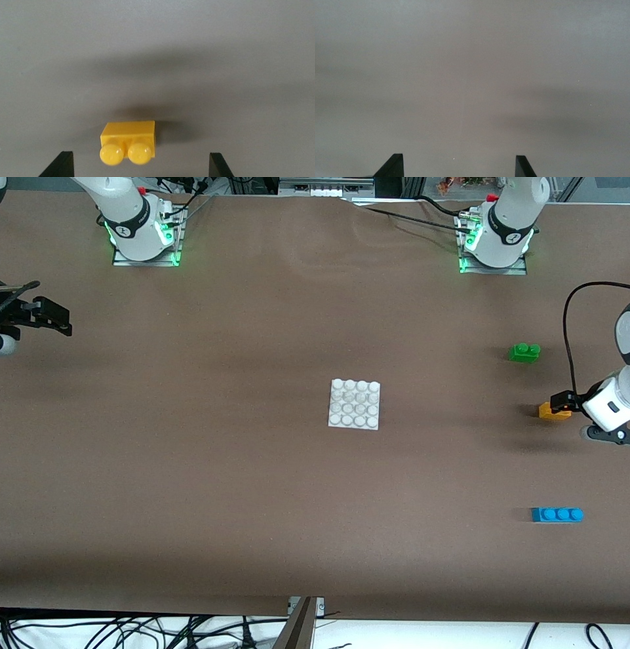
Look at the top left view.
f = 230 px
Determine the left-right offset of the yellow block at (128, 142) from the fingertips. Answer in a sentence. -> The sideways correction needed to align the end effector with the yellow block at (128, 142) is 2.2 cm left.
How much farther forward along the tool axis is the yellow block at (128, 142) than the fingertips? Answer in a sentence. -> The gripper's remaining advance to be level with the yellow block at (128, 142) is 9.5 cm.
